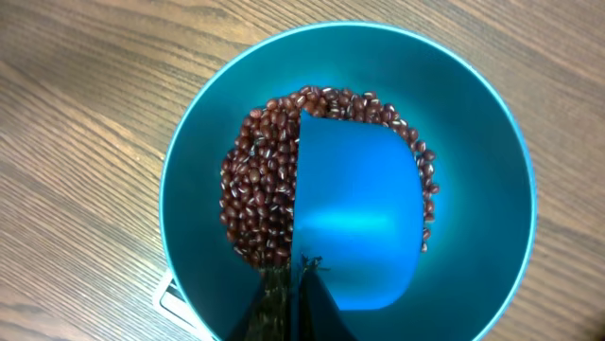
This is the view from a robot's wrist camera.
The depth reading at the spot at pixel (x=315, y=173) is 10 cm.
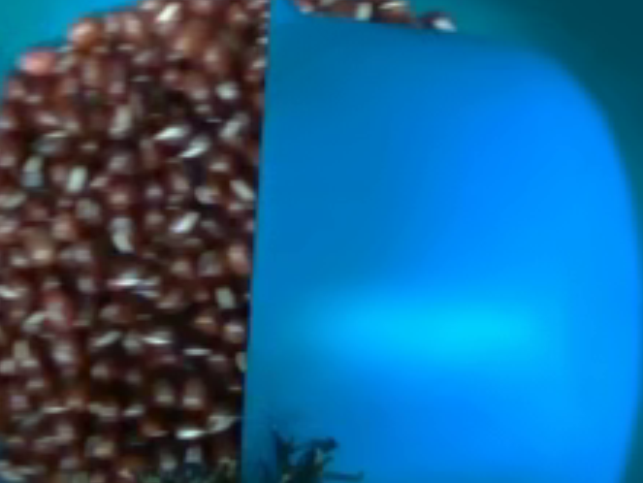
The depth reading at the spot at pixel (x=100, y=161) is 18 cm.
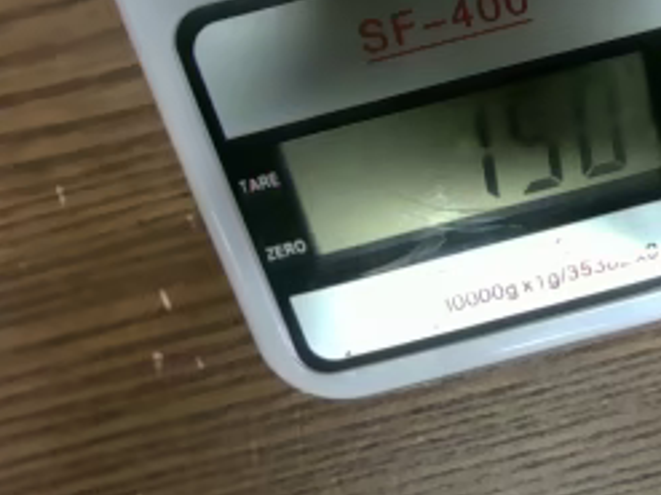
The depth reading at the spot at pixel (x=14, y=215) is 15 cm.
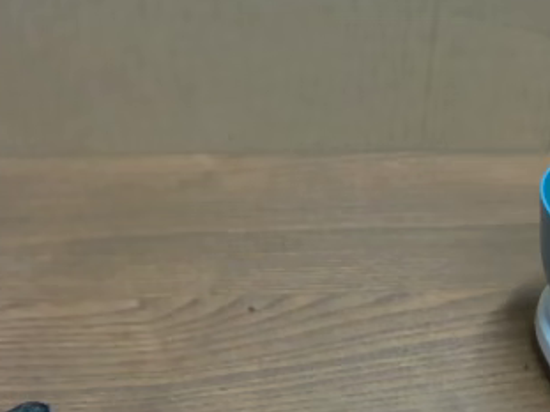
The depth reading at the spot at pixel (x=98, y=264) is 44 cm.
